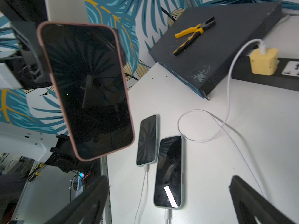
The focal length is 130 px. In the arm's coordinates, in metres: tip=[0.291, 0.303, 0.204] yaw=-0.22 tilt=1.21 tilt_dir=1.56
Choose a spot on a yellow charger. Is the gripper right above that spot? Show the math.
Yellow charger: pixel (264, 62)
Where the gripper would land: (221, 206)
Gap right in the picture ≈ 0.149 m
Gap up in the picture ≈ 0.209 m
Picture right, in the arm's axes = (cos(yaw), sin(yaw)) = (cos(-0.22), sin(-0.22)) = (0.976, -0.218)
Picture up, in the arm's axes = (-sin(yaw), cos(yaw)) = (0.218, 0.976)
Move = gap right × picture right + gap up × picture up = 0.149 × (0.976, -0.218) + 0.209 × (0.218, 0.976) = (0.191, 0.172) m
Goal = tip + move = (0.291, 0.303) + (0.191, 0.172) = (0.482, 0.475) m
Distance to move = √(0.191² + 0.172²) = 0.257 m
Lined up (within 0.02 m)? 0.257 ≥ 0.02, so no
